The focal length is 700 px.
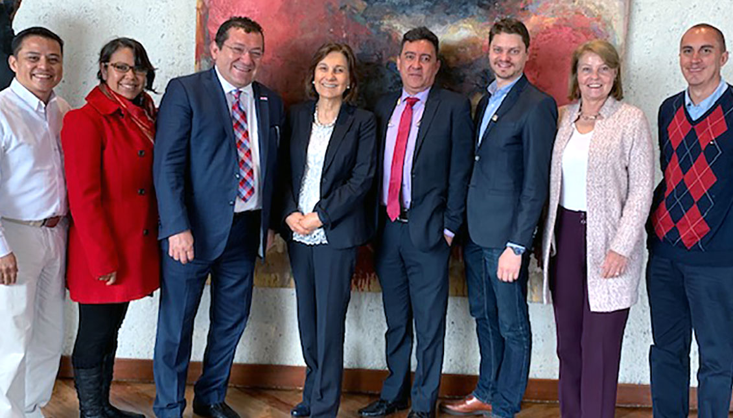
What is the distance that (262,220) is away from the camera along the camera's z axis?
298 cm

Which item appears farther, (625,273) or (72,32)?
(72,32)

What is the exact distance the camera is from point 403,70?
308cm

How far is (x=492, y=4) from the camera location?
3.33 meters

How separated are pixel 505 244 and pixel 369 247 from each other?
0.79 m

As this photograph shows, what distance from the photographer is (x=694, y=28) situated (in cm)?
278

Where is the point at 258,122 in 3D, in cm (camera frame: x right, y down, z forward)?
(-46, -37, 297)

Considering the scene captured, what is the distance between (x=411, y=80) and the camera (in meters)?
3.04

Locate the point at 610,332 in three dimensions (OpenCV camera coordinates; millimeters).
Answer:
(947, 481, 2711)

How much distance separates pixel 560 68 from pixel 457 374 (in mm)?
1603

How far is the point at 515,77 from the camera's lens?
2930mm

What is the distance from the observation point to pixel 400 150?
3043mm

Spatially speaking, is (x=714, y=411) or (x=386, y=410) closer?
(x=714, y=411)

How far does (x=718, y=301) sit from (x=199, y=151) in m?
2.14

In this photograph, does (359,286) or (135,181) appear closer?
(135,181)

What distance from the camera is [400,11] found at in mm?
3357

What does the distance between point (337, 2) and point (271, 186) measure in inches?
39.9

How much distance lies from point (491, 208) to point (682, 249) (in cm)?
76

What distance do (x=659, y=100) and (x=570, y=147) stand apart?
2.95ft

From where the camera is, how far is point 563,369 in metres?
2.89

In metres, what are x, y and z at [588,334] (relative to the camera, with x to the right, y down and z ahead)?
(0.87, 0.49, 2.74)
